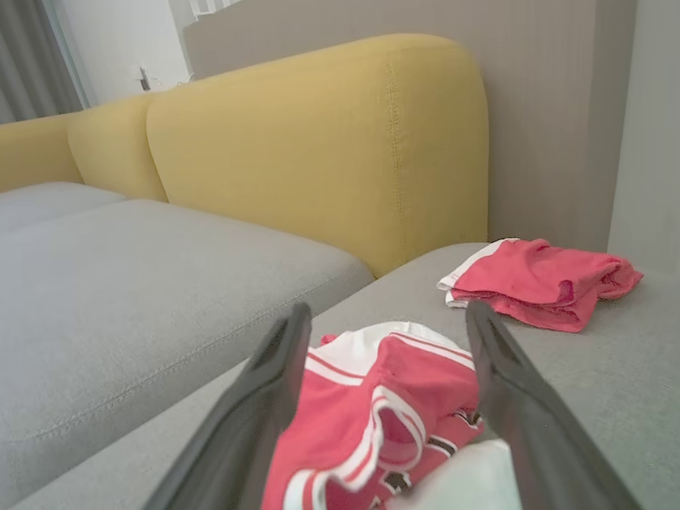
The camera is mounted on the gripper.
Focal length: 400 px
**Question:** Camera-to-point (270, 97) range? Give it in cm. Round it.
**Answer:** 84 centimetres

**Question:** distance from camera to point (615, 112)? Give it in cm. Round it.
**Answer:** 78 centimetres

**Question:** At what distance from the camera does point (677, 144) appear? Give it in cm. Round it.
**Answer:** 78 centimetres

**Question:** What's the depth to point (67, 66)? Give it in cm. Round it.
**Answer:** 302 centimetres

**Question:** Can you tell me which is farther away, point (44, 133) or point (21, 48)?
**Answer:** point (21, 48)

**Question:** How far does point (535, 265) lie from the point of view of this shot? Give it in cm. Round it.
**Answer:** 39 centimetres

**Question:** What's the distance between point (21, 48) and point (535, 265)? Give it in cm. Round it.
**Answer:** 369 centimetres

